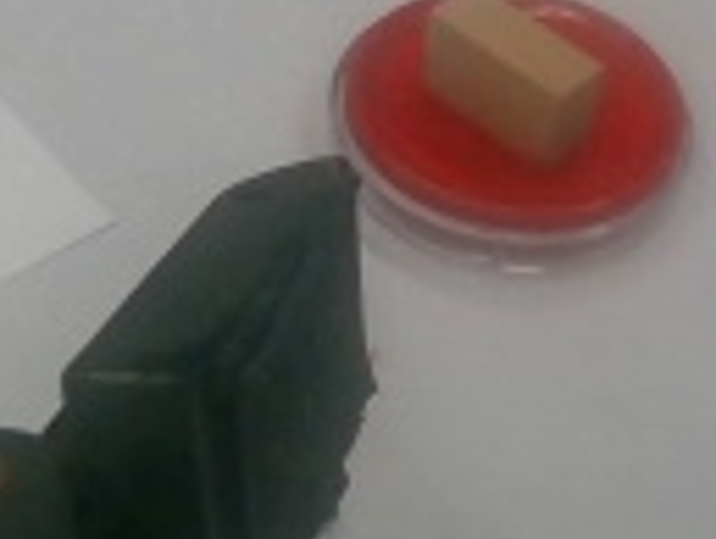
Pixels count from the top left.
Q: How distant is the surface at (363,180) from the little tan block at (518,69) in inches?
A: about 1.6 inches
Q: If I'm looking through this camera, how far away is the little tan block at (518,69) in inches?
A: about 9.3 inches
Q: Camera distance of the surface at (430,447) in inches?
A: about 8.8 inches
